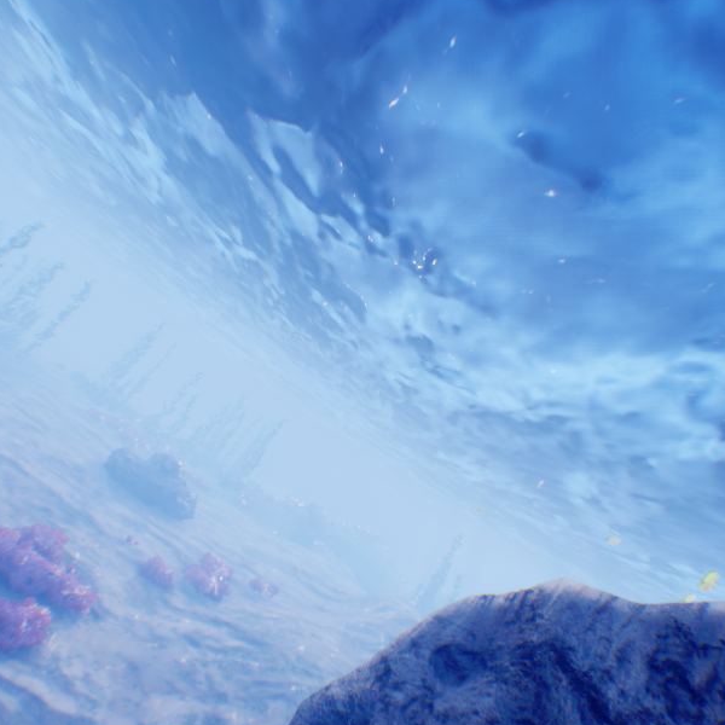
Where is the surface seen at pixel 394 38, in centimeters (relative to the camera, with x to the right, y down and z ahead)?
(58, -588, 716)

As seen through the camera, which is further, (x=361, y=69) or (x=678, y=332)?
(x=678, y=332)

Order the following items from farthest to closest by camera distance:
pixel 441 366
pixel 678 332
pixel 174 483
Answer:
pixel 174 483 → pixel 441 366 → pixel 678 332

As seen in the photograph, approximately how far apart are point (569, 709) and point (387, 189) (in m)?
10.5

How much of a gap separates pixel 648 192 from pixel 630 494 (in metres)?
14.6

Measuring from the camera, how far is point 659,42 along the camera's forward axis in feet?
17.1

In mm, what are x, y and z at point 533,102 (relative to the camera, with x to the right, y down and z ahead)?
(2886, -4386, 6649)

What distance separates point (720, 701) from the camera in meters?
2.76

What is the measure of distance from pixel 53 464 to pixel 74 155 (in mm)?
19925

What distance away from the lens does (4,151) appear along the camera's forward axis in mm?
36317

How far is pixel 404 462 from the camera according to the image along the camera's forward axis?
44.8m

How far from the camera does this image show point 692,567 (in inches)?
745

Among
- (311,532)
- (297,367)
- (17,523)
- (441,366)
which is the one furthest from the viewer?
(297,367)

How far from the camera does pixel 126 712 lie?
7.18 m

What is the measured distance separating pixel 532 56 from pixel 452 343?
9847mm

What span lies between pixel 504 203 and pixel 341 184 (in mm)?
4929

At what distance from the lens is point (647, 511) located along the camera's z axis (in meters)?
16.9

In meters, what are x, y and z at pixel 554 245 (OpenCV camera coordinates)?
(4.27, -2.59, 8.71)

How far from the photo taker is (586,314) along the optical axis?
32.0 feet

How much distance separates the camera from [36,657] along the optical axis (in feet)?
23.7

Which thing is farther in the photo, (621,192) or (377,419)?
(377,419)

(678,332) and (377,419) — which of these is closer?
(678,332)

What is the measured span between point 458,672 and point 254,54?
1263 cm
